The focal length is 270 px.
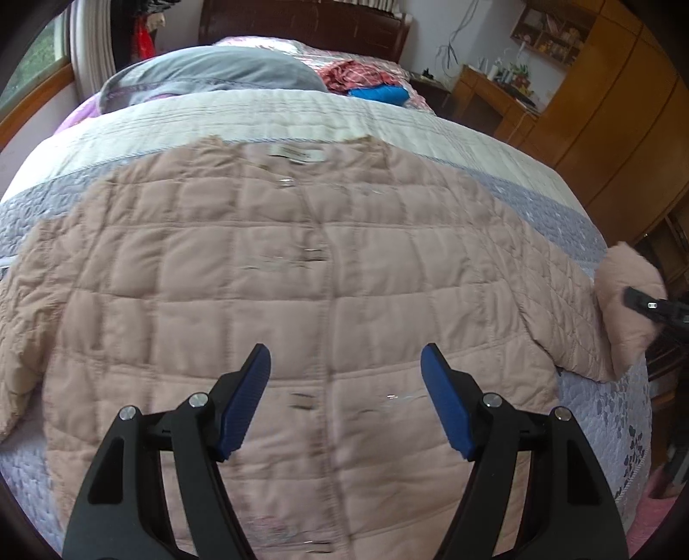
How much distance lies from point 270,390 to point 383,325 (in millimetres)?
86

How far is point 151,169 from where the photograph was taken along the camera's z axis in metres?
0.190

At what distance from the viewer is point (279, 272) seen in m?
0.180

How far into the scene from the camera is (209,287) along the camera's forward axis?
0.530ft

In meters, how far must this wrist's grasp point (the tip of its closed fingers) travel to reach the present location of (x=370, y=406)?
0.047

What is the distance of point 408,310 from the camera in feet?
0.621

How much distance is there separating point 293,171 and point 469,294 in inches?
7.67

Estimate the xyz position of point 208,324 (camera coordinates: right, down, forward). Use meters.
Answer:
(-0.087, 0.025, 0.151)

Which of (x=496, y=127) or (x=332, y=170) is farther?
(x=496, y=127)

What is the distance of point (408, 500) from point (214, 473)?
138mm

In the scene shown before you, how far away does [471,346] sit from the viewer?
185 millimetres

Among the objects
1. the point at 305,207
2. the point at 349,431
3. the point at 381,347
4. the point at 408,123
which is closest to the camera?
the point at 349,431

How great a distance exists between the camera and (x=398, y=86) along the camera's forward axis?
1094 millimetres

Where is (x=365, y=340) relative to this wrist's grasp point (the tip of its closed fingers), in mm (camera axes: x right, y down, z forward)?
(13, 3, 40)

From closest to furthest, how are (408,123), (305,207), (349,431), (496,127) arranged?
(349,431) → (305,207) → (408,123) → (496,127)

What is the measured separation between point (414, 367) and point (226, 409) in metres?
0.132

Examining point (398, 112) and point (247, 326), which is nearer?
point (247, 326)

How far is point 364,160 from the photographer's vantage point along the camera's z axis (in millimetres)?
256

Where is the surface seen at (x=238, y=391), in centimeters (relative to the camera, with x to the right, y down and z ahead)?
(-3.5, 3.5, 7.5)

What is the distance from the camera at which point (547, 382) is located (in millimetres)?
184

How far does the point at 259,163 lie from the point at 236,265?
115 mm

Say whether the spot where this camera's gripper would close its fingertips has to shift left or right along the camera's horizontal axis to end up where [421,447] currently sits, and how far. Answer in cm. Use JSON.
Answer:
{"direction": "right", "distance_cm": 4.9}

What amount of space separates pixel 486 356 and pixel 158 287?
0.822 feet

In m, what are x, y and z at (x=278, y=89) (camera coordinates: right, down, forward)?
(-0.120, -0.347, 0.366)

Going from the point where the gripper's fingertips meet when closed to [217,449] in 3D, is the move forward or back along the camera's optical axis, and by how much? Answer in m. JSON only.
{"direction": "back", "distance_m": 0.077}

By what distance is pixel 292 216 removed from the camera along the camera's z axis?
205 millimetres

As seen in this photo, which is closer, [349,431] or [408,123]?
[349,431]
